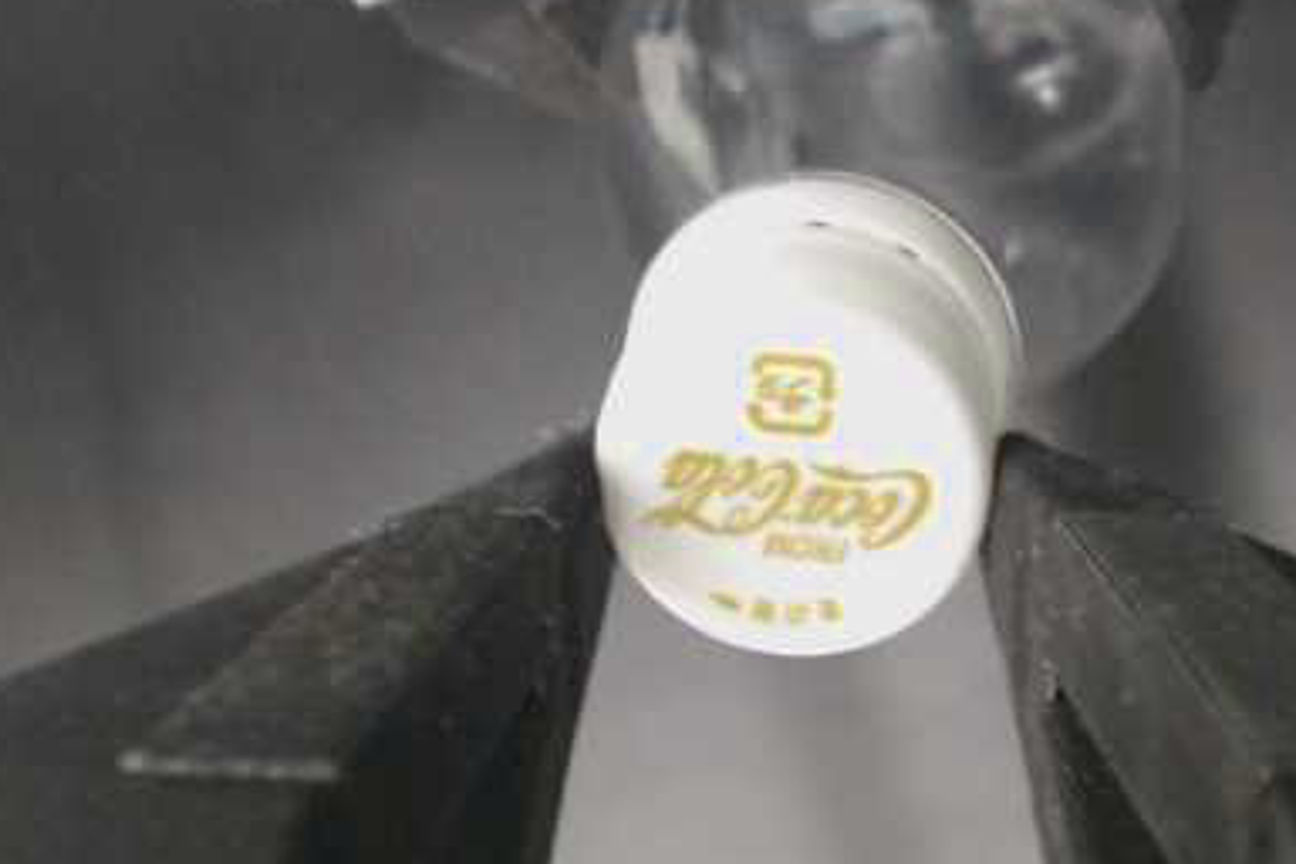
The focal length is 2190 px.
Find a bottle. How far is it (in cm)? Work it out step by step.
Position in the image: (892, 75)
Edges: (616, 188), (1180, 199)
Size in pixels = sqrt((1180 - 616)**2 + (199 - 188)**2) = 564 px
Actual size ~ 5.8 cm
Distance = focal length * actual size / size in pixels = 2190 * 5.8 / 564 = 22.5 cm
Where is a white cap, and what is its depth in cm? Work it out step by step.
Position in the image: (801, 423)
Edges: (751, 645), (859, 178)
Size in pixels = sqrt((859 - 751)**2 + (645 - 178)**2) = 479 px
Actual size ~ 3.7 cm
Distance = focal length * actual size / size in pixels = 2190 * 3.7 / 479 = 16.9 cm
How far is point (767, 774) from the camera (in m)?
0.403
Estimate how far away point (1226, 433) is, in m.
0.356
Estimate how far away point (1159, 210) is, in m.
0.223
